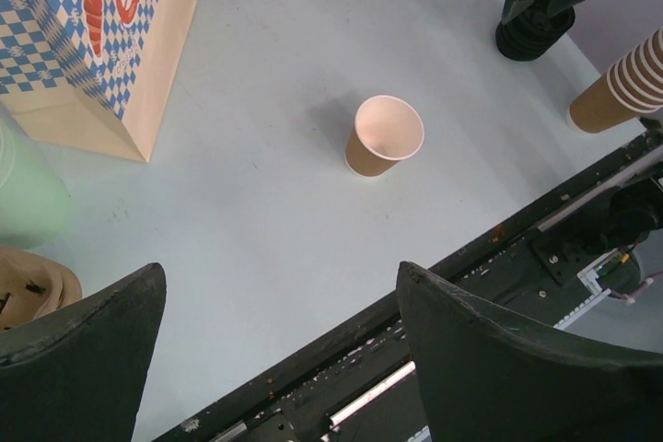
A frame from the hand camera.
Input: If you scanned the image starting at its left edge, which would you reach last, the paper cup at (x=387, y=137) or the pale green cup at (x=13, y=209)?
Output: The paper cup.
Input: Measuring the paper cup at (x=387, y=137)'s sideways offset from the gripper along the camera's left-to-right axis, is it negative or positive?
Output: Positive.
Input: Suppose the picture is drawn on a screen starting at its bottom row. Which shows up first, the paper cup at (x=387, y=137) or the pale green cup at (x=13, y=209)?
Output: The pale green cup.
